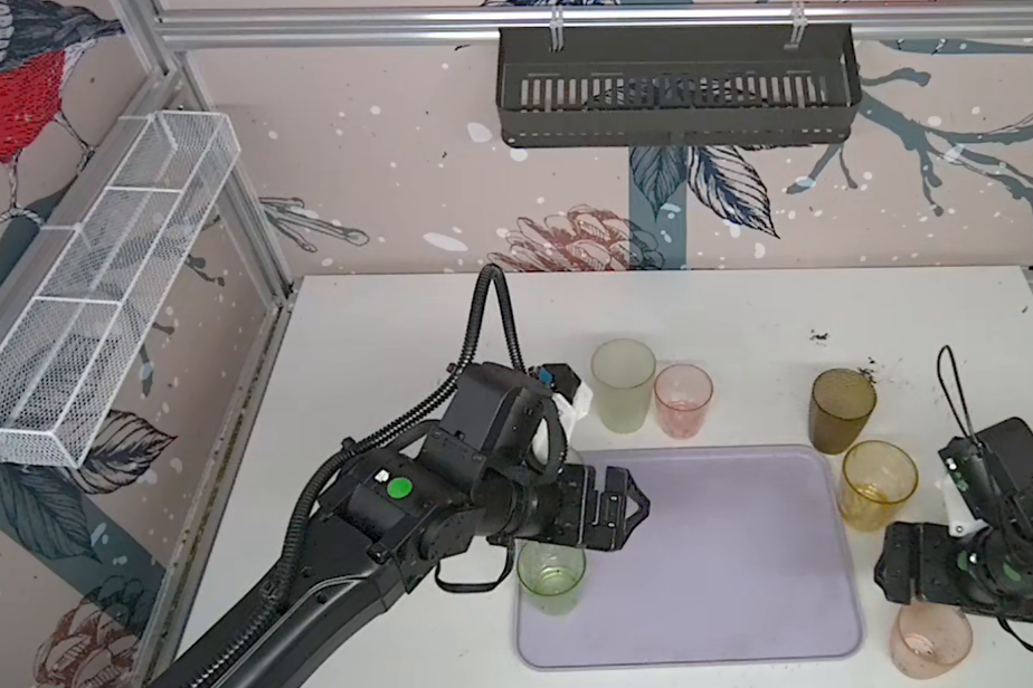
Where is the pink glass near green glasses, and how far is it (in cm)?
(682, 392), 105.7 cm
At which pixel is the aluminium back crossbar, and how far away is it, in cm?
(515, 24), 93.8 cm
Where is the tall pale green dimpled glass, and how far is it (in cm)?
(622, 370), 98.6 cm
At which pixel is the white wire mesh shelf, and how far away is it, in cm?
(30, 404), 70.3 cm
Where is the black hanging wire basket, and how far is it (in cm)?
(558, 87), 95.2 cm
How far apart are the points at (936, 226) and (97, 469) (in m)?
1.124
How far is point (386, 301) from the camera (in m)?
1.233
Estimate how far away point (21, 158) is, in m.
0.769
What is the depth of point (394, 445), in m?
0.567
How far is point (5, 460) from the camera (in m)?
0.665
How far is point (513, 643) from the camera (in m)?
0.871
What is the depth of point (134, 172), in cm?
86.7
